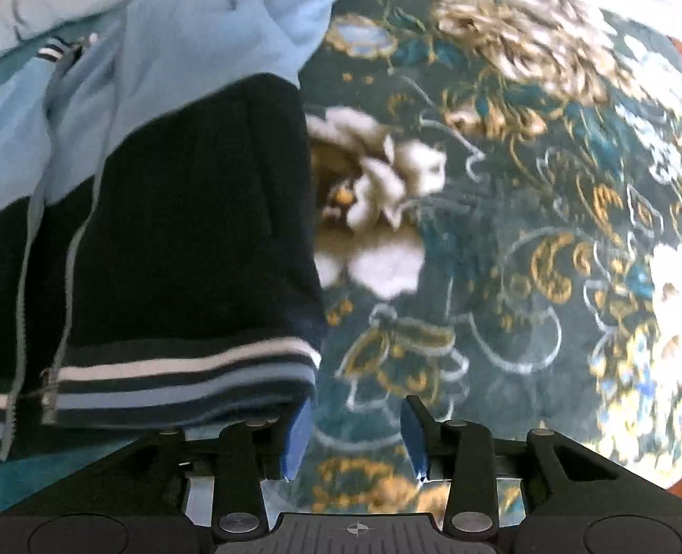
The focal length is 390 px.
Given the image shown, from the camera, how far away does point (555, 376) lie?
0.755ft

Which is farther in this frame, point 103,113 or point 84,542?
point 103,113

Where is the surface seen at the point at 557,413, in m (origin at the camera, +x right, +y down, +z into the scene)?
(0.145, 0.088, 0.222)

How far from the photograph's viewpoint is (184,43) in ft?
0.886

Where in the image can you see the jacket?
(177, 220)

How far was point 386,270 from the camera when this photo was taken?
0.812 ft

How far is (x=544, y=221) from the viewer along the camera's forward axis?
0.270 meters

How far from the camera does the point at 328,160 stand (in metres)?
0.276

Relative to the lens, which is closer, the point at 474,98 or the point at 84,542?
the point at 84,542

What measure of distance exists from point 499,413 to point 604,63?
1.543 ft

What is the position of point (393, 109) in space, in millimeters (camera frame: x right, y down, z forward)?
(41, -137, 297)

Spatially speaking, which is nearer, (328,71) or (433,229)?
(433,229)

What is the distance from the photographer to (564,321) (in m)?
0.243

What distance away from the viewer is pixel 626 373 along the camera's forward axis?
0.234m

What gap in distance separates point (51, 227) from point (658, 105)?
26.84 inches

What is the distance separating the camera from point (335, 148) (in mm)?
280

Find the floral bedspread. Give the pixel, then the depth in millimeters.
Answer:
[545, 220], 270 millimeters

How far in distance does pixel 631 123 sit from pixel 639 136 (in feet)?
0.062

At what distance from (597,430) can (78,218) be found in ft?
1.324
